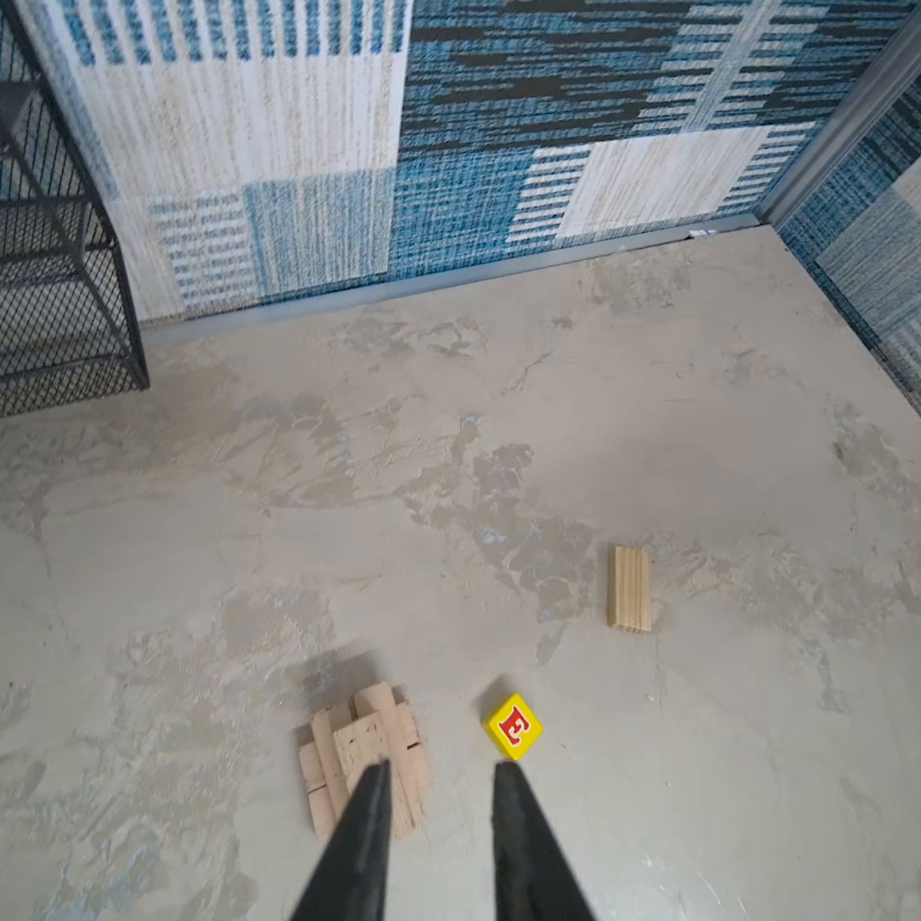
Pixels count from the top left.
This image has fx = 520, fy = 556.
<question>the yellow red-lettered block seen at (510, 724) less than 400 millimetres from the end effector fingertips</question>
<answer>yes</answer>
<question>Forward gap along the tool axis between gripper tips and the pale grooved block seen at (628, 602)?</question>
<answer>0.250 metres</answer>
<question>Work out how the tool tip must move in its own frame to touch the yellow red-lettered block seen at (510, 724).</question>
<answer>0.048 metres right, then 0.228 metres down, then 0.172 metres forward</answer>
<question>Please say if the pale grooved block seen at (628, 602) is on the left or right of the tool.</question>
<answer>right</answer>
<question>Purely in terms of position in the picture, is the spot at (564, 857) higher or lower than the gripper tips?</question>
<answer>lower</answer>
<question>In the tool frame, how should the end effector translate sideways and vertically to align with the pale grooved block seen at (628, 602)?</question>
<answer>0.151 metres right, then 0.201 metres down</answer>
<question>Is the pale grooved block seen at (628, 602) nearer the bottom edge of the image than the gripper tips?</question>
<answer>no</answer>
